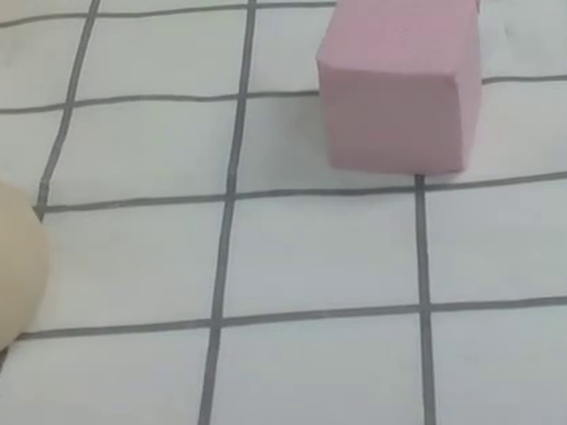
Give an estimate of the distance between the spot at pixel (265,193) and the spot at pixel (192,389). (in meters) Digits only.
Answer:
0.060
How far does the spot at pixel (192,389) lie from the point of view of this shot? (in meters) Digits only.
Answer:
0.271
quick check: the spot at pixel (316,354) or the spot at pixel (181,55) closer to cam?
Answer:
spot at pixel (316,354)
Measure how far the spot at pixel (181,55) and the spot at pixel (462,93) are from each other. (in meters) Digits only.
Answer:
0.098
